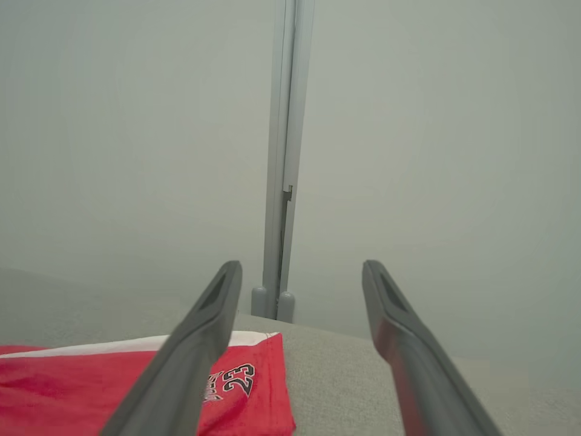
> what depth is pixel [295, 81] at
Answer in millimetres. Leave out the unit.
597
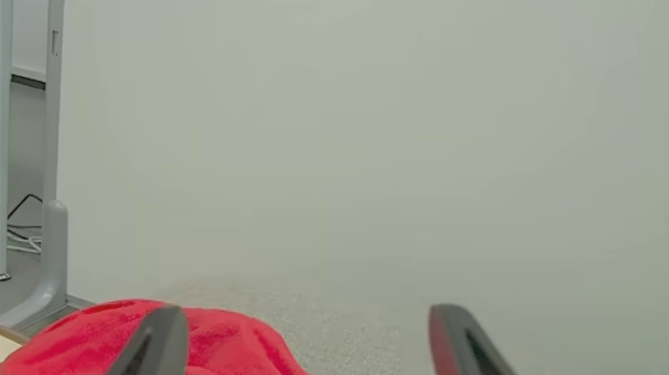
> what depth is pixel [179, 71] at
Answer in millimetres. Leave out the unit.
891
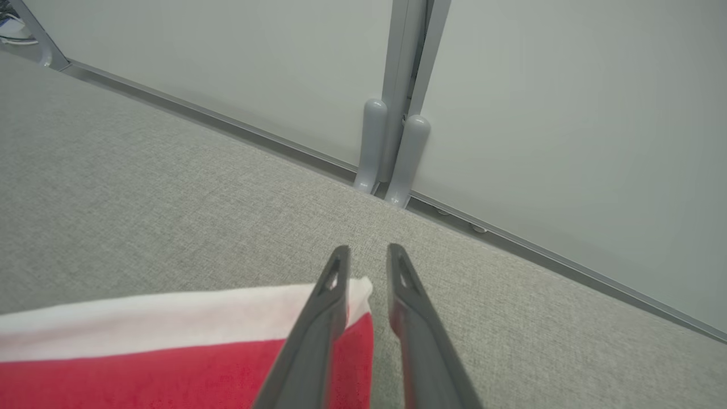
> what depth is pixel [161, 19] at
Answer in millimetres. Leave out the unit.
463
